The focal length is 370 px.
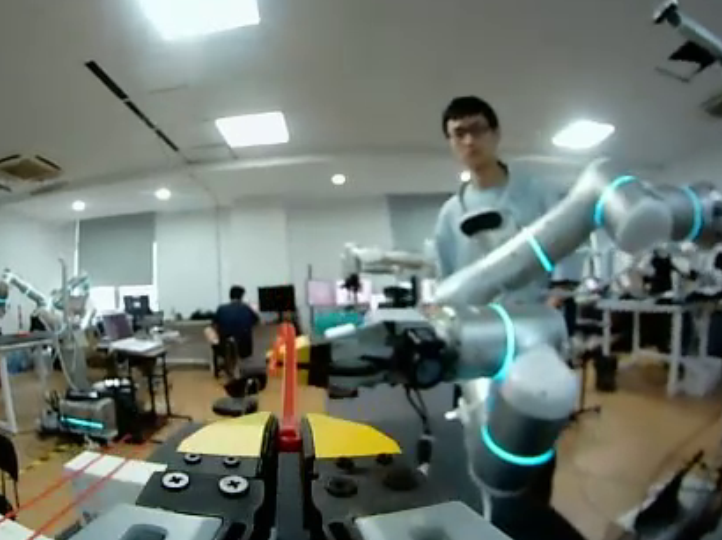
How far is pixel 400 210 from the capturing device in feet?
17.046

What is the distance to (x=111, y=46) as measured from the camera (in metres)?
1.564

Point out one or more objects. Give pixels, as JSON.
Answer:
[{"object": "thin red tape", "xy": [287, 379]}]

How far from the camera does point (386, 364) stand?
400 millimetres

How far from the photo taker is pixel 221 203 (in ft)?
15.755

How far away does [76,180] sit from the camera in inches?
133.87

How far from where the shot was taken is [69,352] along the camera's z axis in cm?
216.7

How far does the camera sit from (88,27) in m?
1.319

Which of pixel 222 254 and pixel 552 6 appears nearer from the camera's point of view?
pixel 552 6

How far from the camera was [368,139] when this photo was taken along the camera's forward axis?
3.808 m

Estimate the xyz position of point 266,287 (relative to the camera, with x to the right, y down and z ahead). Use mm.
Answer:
(-1214, 234, 4727)

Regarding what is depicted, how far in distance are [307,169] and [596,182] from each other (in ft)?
12.548

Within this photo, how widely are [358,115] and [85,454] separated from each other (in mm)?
3294

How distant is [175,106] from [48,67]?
3.651 feet

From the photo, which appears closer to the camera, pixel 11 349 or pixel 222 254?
pixel 11 349

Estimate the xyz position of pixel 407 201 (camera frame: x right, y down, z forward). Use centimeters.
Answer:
(67.7, -96.3, 522.6)

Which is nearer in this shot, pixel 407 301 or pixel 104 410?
pixel 104 410

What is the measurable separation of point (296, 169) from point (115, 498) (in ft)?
13.308
